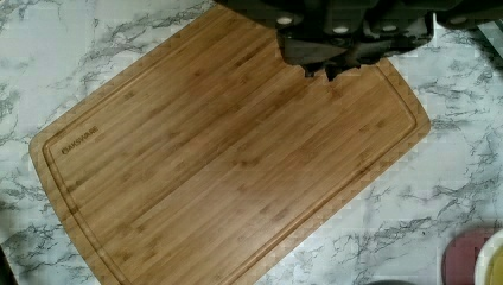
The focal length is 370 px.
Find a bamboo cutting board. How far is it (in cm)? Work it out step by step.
Pixel: (231, 154)
Edges: (155, 48), (297, 244)
Size in pixels = √((297 − 155)² + (244 − 48)²) = 242 px
Real size ≈ 29.5 cm
Distance from the camera = focal length × real size ÷ size in pixels = 370 × 29.5 ÷ 242 = 45.1 cm
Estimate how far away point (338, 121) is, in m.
0.437
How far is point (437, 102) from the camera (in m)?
0.458
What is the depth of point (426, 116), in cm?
43.9
